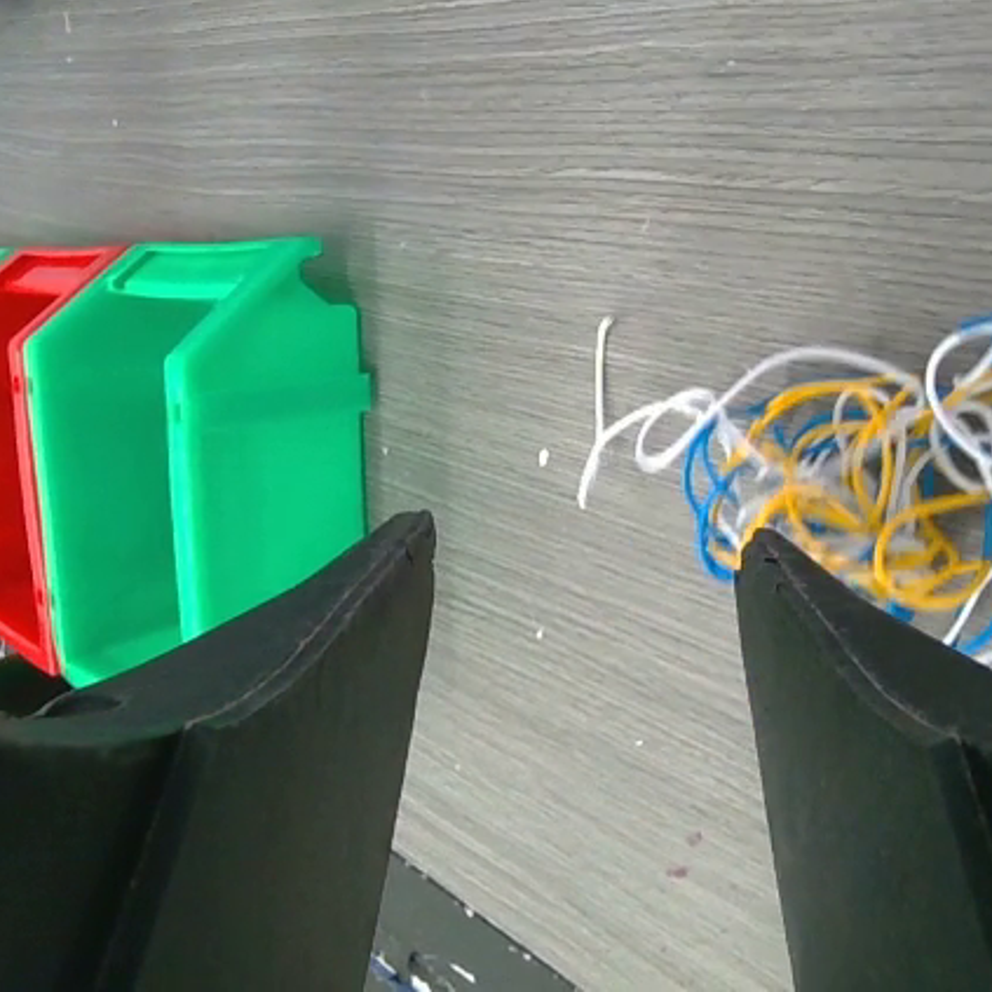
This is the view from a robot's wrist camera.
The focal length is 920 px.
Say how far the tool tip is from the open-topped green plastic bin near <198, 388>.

0.189 meters

